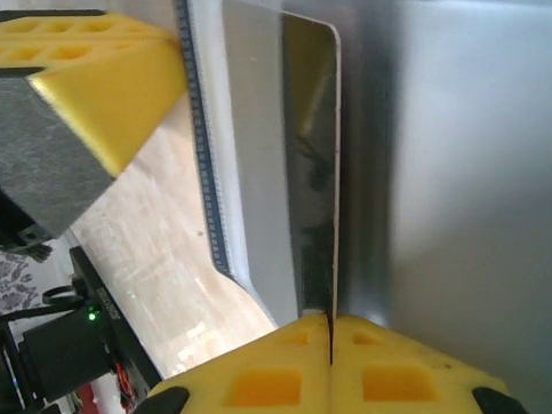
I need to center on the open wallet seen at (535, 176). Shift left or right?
right
